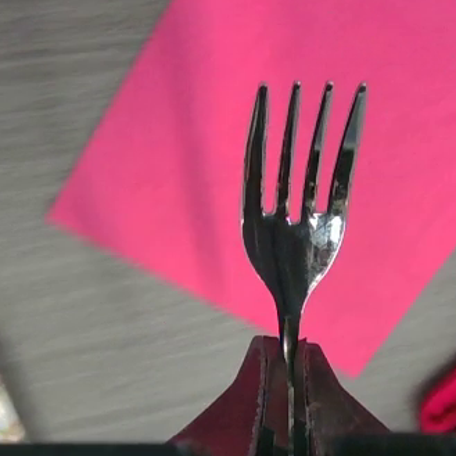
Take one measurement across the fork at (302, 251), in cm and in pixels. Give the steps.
Physical size ≈ 2.2 cm
Edges: (245, 243), (335, 257)
Size in pixels = √((335 - 245)² + (257 - 243)²) = 91 px
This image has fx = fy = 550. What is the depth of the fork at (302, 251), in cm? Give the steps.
Depth = focal length · physical size / size in pixels = 550 · 2.2 / 91 = 13.3 cm
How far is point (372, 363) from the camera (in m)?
0.345
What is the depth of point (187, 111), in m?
0.259
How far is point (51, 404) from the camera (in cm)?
30.2
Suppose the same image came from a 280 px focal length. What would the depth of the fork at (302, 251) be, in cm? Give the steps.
Depth = focal length · physical size / size in pixels = 280 · 2.2 / 91 = 6.8 cm
